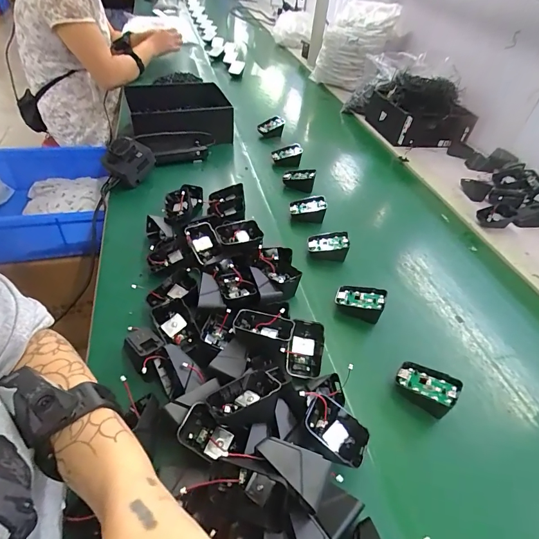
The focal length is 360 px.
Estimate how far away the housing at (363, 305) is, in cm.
52.6
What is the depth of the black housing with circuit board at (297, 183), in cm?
76.8
